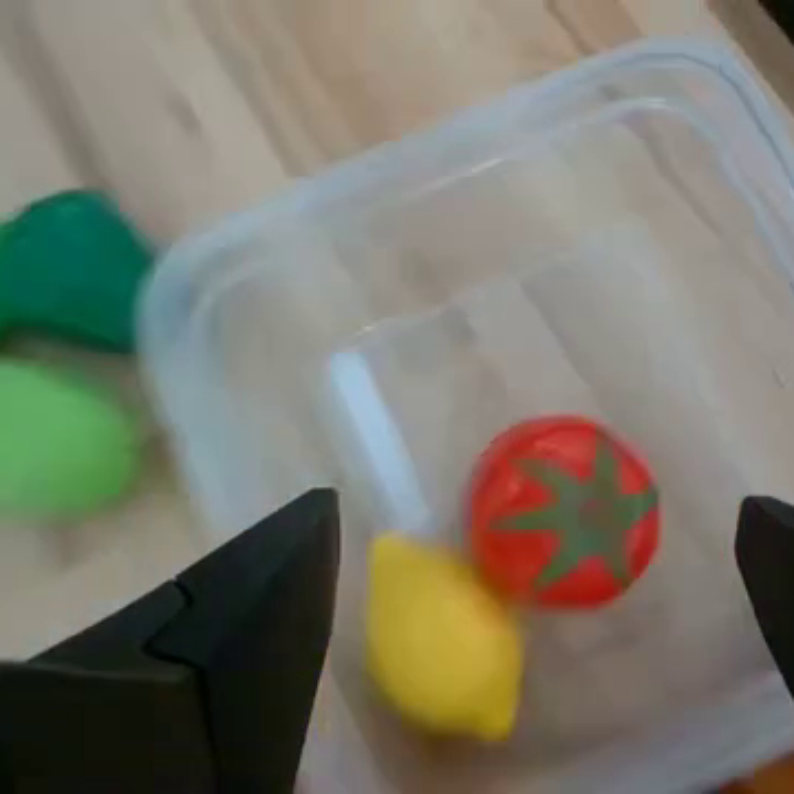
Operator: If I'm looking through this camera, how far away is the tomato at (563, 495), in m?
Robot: 0.185 meters.
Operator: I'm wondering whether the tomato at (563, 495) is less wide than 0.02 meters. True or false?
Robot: False.
